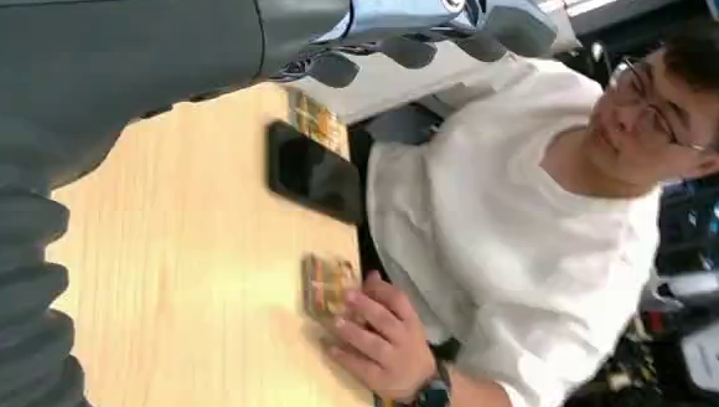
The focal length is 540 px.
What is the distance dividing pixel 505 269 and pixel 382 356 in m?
0.265

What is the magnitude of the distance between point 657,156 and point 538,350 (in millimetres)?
278

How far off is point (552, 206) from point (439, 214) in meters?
0.156

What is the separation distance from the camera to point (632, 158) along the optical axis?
2.010ft

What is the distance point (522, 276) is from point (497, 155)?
0.176 meters

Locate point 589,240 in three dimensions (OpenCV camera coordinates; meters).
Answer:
(0.305, 0.049, 0.688)

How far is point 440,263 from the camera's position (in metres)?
0.780

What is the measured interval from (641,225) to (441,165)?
0.287 meters

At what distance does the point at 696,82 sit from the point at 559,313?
0.323 metres

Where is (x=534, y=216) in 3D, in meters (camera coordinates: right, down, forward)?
(0.240, 0.018, 0.716)

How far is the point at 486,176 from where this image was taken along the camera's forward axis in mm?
755

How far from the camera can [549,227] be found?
2.318 ft

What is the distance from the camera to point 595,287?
67.7 centimetres

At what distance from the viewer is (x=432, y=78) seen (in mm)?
573

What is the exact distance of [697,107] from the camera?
544 mm

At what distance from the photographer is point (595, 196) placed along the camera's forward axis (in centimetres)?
69.4

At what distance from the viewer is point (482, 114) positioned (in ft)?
2.626

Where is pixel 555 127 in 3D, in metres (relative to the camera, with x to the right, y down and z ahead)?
(0.286, -0.111, 0.752)
